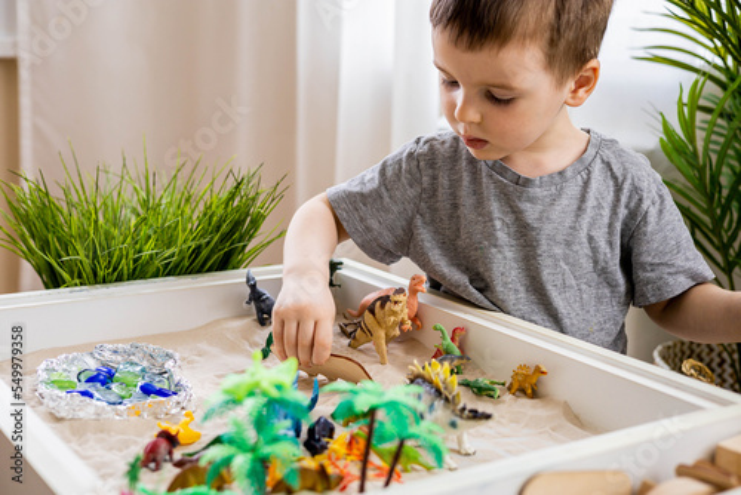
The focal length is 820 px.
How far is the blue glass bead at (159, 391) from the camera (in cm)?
69.6
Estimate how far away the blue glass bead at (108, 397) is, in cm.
68.9
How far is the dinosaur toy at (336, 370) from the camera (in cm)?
76.6
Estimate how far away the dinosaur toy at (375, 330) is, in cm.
84.0
